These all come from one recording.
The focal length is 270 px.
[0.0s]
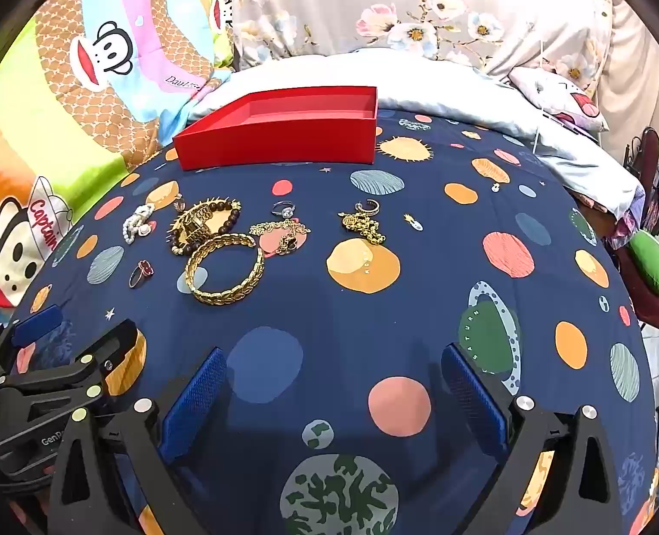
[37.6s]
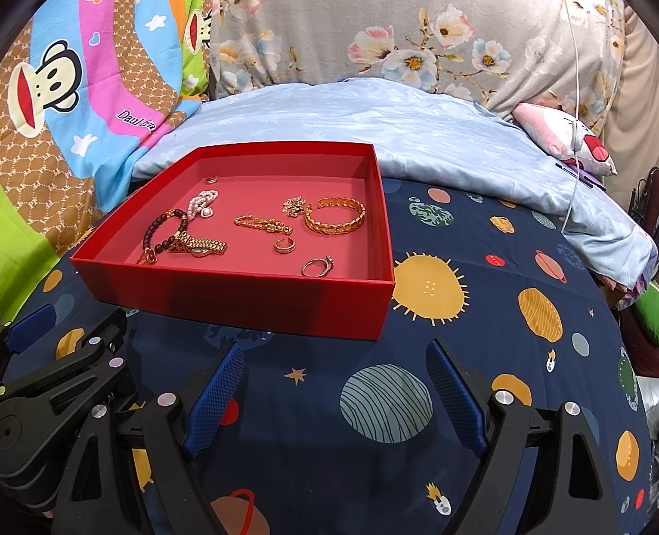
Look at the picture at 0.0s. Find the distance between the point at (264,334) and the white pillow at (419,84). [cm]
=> roughly 68.6 centimetres
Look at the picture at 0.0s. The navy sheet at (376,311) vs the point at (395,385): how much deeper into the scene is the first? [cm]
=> My estimate is 2.9 centimetres.
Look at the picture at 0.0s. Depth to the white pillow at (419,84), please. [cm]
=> Maybe 53.0 centimetres.
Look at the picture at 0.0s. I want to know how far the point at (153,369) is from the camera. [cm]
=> I'd estimate 12.4 centimetres.
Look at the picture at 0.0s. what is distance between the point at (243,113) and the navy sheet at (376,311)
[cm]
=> That's roughly 45.1 centimetres.
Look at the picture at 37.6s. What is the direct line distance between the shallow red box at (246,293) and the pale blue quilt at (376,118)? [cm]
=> About 52.3 centimetres, straight-line.
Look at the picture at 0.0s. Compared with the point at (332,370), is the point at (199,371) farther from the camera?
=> No
